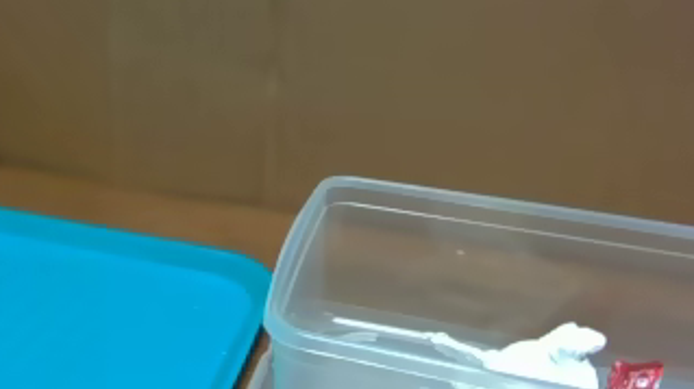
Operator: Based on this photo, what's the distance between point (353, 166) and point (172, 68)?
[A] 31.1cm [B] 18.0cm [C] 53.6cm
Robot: B
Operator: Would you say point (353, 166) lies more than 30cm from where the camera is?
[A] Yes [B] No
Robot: A
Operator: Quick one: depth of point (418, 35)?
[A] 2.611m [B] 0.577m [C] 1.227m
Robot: B
